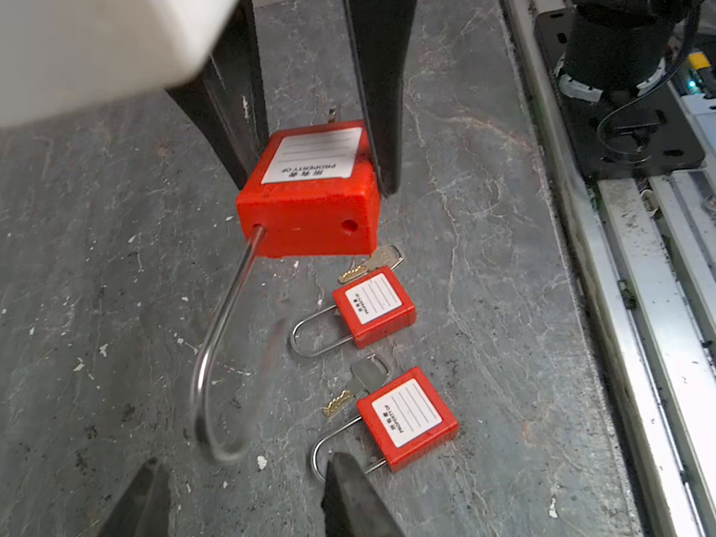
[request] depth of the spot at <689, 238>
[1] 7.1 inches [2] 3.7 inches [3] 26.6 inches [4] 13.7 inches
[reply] 4
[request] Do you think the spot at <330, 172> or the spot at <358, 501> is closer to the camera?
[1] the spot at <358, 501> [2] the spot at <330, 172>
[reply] 1
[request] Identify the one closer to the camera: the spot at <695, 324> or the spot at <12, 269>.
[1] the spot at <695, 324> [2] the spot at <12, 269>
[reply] 1
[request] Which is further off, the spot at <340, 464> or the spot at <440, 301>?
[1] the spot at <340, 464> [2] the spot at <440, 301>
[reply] 2
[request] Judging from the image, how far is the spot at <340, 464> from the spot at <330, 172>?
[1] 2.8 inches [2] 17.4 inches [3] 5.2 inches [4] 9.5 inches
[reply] 1
